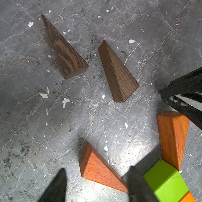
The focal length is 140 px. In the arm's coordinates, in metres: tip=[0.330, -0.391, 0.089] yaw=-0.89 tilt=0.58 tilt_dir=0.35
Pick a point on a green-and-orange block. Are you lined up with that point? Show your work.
Green-and-orange block: pixel (166, 184)
Where the gripper would land: (88, 157)
Offset right in the picture ≈ 0.085 m
Offset up in the picture ≈ -0.033 m
Picture right, in the arm's axes = (cos(yaw), sin(yaw)) = (cos(-0.89), sin(-0.89)) = (0.629, -0.777)
Picture up, in the arm's axes = (-sin(yaw), cos(yaw)) = (0.777, 0.629)
Move = offset right × picture right + offset up × picture up = 0.085 × (0.629, -0.777) + (-0.033) × (0.777, 0.629) = (0.028, -0.087) m
New position = tip + move = (0.330, -0.391) + (0.028, -0.087) = (0.358, -0.478) m
Distance to move = √(0.028² + (-0.087)²) = 0.091 m
Lined up (within 0.02 m)? 0.091 ≥ 0.02, so no
